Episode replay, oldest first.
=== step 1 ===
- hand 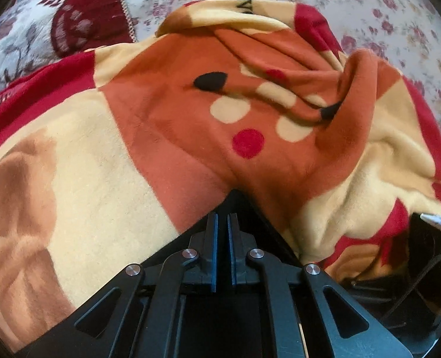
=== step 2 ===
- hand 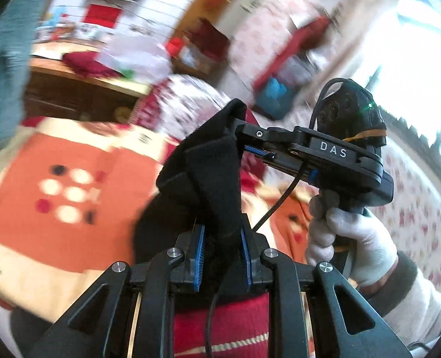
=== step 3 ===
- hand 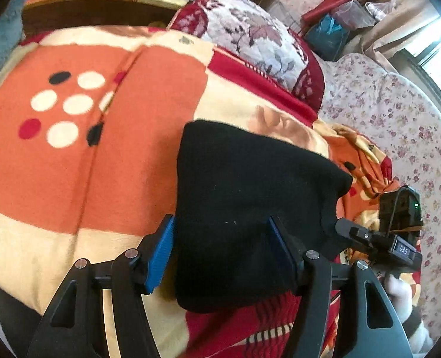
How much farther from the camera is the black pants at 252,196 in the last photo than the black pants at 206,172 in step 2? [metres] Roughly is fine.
0.03 metres
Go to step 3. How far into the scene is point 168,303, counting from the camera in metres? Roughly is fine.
0.11 metres
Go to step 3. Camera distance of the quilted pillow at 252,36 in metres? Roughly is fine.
0.36 metres
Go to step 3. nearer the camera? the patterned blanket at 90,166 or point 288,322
the patterned blanket at 90,166
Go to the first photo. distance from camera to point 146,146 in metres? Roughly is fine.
0.14 metres
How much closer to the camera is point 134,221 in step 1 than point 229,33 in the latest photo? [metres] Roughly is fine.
0.23 metres
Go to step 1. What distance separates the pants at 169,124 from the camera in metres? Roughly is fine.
0.16 metres
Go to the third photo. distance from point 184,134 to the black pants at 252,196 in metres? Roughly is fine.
0.07 metres
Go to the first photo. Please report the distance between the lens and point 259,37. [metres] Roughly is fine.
0.13 metres
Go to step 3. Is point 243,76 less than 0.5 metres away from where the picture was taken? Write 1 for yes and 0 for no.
1
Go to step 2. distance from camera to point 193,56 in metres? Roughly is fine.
1.28 metres
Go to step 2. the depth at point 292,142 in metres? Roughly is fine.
0.11 metres
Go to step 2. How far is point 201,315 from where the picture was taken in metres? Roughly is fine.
0.20 metres
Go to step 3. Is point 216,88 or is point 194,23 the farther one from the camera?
point 194,23
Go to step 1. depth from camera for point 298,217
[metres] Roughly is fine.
0.12 metres
